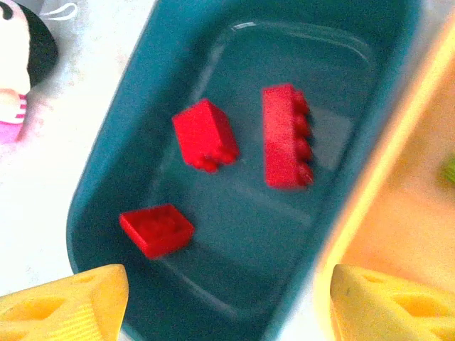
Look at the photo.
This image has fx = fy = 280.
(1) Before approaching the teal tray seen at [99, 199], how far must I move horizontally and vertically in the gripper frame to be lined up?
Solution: Left 9.7 centimeters / down 3.7 centimeters.
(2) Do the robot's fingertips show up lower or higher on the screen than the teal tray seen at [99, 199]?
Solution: Lower.
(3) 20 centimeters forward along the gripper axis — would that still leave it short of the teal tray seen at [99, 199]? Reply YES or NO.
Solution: NO.
